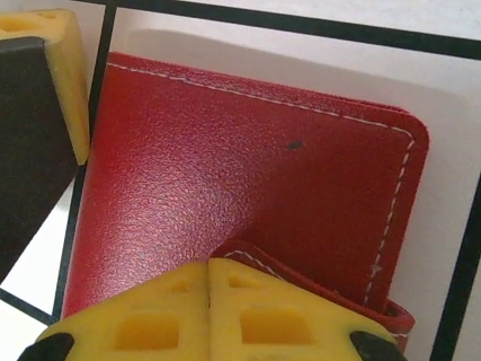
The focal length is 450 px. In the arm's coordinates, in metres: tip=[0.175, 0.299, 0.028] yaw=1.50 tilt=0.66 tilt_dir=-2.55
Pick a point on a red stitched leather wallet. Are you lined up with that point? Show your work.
Red stitched leather wallet: at (245, 174)
Spot straight below the gripper: (243, 261)
Gap right in the picture ≈ 0.005 m
Gap up in the picture ≈ 0.022 m
Picture right, in the arm's axes = (cos(yaw), sin(yaw)) = (cos(1.50), sin(1.50)) = (0.071, 0.997)
Picture up, in the arm's axes = (-sin(yaw), cos(yaw)) = (-0.997, 0.071)
Move = gap right * picture right + gap up * picture up = 0.005 * (0.071, 0.997) + 0.022 * (-0.997, 0.071) = (-0.022, 0.007) m
Target = tip + move = (0.175, 0.299) + (-0.022, 0.007) = (0.153, 0.306) m
Distance to move = sqrt((-0.022)^2 + 0.007^2) = 0.023 m
Lined up (within 0.02 m)? 0.023 >= 0.02, so no
